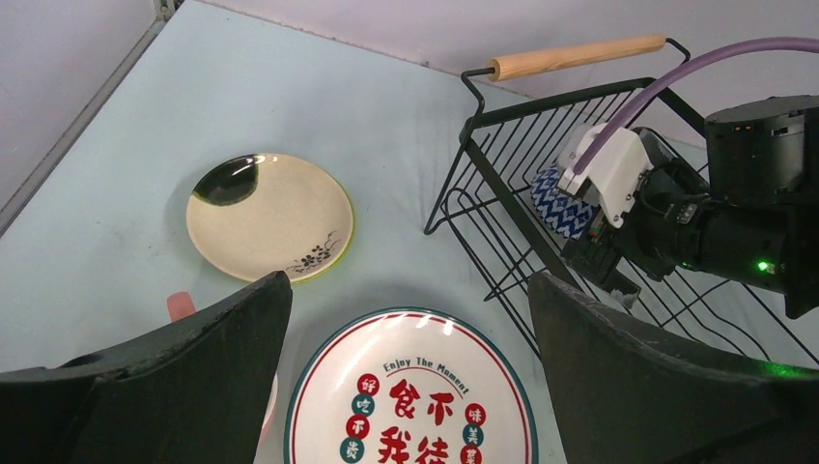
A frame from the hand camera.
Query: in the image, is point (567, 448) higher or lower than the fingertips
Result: lower
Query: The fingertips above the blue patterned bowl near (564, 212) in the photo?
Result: no
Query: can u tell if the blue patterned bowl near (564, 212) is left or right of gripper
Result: right
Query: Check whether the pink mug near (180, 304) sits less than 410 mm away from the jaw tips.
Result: yes
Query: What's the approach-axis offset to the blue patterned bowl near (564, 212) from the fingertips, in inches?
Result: about 9.2 in
